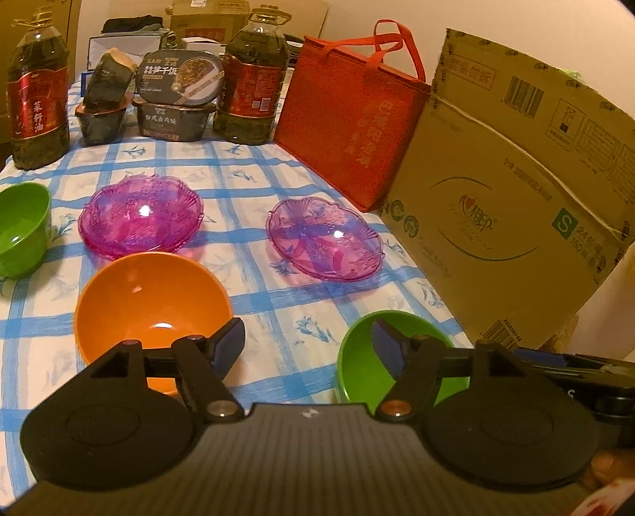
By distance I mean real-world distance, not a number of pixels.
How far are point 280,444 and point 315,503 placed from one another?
0.016 m

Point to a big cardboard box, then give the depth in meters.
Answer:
(504,206), 0.339 meters

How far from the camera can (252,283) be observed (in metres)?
0.381

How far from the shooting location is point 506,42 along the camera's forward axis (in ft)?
2.419

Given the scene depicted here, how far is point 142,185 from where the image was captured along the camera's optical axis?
0.409m

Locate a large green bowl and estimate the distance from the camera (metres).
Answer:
(364, 357), 0.312 metres

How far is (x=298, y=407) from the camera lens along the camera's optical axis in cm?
6.1

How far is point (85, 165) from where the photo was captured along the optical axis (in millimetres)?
453

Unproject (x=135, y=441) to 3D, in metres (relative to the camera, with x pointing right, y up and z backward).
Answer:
(-0.035, -0.038, -0.043)

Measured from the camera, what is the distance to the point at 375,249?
17.94 inches

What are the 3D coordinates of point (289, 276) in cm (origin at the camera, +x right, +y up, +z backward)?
(-2.8, -3.5, -40.8)

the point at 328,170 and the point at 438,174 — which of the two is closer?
the point at 438,174

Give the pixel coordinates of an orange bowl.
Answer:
(151, 294)

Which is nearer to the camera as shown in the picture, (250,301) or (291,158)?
(250,301)

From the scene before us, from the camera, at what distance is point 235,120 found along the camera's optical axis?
637 mm

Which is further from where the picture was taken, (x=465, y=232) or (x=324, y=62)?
(x=324, y=62)

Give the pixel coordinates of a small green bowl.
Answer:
(20,229)

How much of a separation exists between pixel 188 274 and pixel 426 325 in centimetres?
26.3

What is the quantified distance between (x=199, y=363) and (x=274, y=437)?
40mm

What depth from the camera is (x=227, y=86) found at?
59.2cm

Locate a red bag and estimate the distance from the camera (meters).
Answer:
(349, 118), 0.540 meters

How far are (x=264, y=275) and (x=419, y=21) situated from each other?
4.697ft
